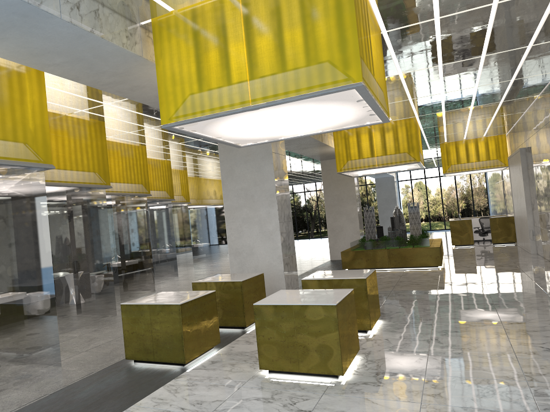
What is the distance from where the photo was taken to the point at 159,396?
7.05 m

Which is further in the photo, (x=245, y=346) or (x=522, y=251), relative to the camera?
(x=522, y=251)

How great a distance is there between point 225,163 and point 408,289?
6689 millimetres

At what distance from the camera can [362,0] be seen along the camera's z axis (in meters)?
7.84

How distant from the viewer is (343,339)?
311 inches

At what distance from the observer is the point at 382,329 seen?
432 inches

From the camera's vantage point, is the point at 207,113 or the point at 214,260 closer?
the point at 207,113

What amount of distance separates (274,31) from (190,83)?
145cm

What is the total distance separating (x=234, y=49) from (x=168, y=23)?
4.14 ft

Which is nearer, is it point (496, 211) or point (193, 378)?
point (193, 378)

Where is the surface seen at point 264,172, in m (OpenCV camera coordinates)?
(-0.33, -0.96, 14.35)

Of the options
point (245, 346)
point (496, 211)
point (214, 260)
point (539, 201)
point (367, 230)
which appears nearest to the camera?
point (245, 346)

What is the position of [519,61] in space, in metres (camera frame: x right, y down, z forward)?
(5.97, -3.64, 14.41)

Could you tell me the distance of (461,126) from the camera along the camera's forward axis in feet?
81.9

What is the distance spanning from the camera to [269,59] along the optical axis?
23.9ft

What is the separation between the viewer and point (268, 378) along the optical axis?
7.85 metres

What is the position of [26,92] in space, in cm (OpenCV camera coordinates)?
(-455, -215, 842)

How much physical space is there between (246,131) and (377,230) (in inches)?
668

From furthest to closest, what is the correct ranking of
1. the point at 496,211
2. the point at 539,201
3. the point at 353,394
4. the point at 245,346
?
the point at 496,211 → the point at 539,201 → the point at 245,346 → the point at 353,394

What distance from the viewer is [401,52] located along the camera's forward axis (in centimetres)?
1190

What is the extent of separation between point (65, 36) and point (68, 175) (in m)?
6.53

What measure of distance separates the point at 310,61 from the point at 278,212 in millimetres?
7489

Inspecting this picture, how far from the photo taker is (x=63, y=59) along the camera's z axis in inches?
292
